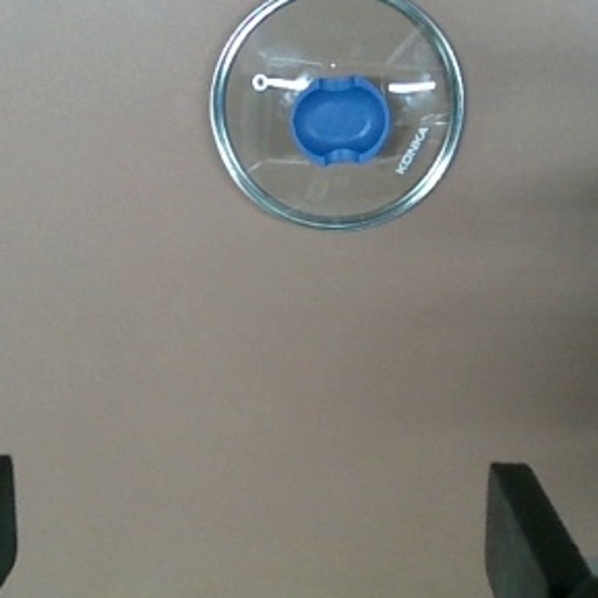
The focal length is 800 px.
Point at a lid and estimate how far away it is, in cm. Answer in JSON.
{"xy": [338, 106], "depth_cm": 49.8}
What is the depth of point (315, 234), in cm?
58.1
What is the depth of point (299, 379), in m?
0.611
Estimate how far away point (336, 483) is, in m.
0.634
